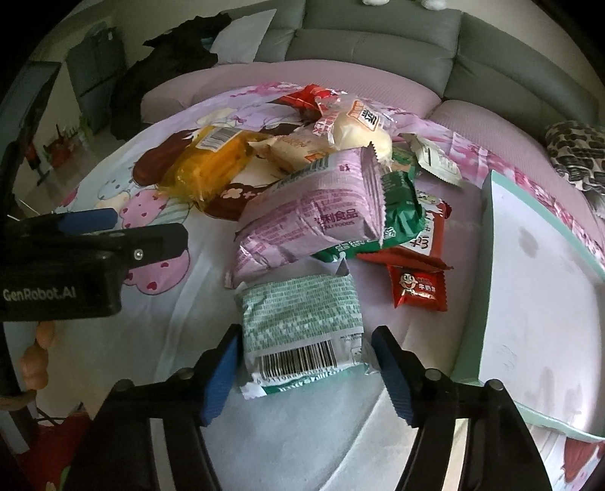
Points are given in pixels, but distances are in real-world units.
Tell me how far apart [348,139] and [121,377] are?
0.750 ft

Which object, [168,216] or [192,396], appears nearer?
[192,396]

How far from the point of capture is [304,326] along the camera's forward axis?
10.6cm

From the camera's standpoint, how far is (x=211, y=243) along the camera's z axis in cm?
16.2

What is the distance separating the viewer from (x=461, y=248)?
0.522 ft

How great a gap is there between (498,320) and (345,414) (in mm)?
126

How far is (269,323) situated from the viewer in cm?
10.7

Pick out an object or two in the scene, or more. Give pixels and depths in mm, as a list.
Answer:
- small red packet (415, 287): 126 mm
- green-and-white packet (302, 321): 107 mm
- pink packet (313, 223): 106 mm
- green bag (400, 212): 114 mm

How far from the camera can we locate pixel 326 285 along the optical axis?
0.387 feet

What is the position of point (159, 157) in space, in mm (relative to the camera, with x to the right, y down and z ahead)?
(-188, -140, 230)

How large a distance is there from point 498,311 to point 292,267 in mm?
157

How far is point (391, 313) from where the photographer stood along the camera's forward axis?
0.132 meters

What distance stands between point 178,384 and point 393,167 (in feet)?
0.719

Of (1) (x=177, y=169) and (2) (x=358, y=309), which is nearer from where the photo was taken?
(2) (x=358, y=309)

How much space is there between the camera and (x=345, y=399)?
0.106 metres

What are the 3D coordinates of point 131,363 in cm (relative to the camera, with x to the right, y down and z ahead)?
(-11.3, 6.3, 10.9)

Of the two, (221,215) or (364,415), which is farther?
(221,215)

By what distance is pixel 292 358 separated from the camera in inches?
3.86
